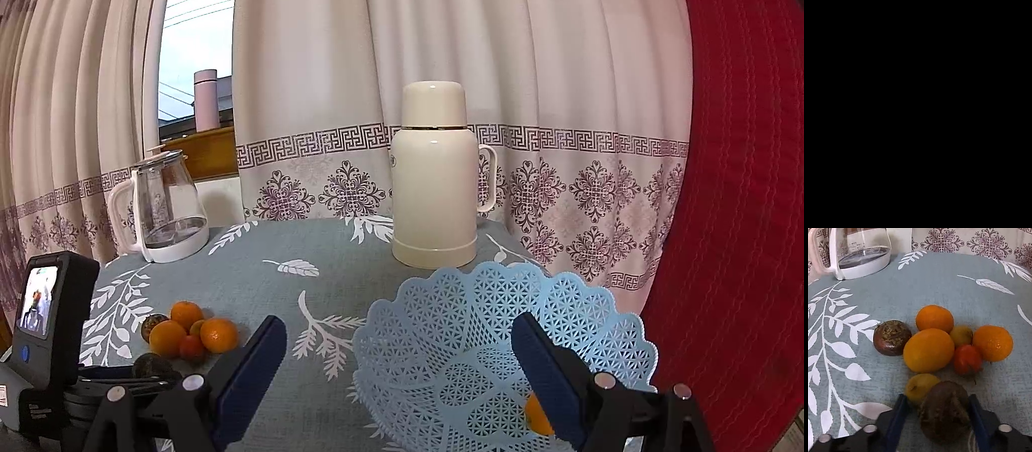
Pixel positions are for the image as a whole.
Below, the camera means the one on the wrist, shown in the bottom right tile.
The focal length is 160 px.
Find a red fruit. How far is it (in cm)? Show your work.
Location: (966, 360)
Opposite edges: (968, 344), (968, 374)
Apparent size = 374 - 344 = 30 px
Real size ≈ 2.6 cm
Distance = focal length * real size / apparent size = 160 * 2.6 / 30 = 13.9 cm
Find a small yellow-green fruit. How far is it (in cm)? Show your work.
Location: (921, 387)
Opposite edges: (908, 399), (930, 373)
Apparent size = sqrt((930 - 908)^2 + (399 - 373)^2) = 34 px
Real size ≈ 2.5 cm
Distance = focal length * real size / apparent size = 160 * 2.5 / 34 = 11.8 cm
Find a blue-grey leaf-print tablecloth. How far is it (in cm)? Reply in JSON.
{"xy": [1028, 396], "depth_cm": 13.1}
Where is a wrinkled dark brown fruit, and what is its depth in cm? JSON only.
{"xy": [945, 411], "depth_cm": 9.1}
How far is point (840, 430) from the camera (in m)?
0.105
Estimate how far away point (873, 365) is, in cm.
14.7
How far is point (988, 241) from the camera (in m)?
0.388
